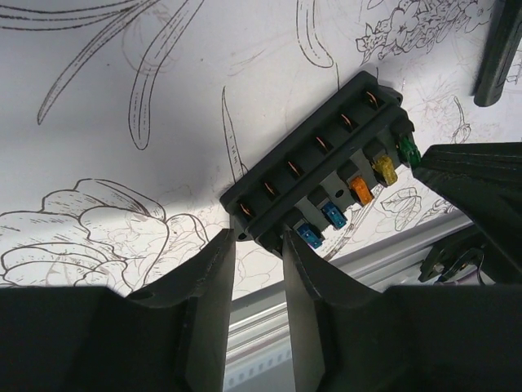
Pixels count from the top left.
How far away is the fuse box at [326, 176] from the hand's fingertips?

~5 cm.

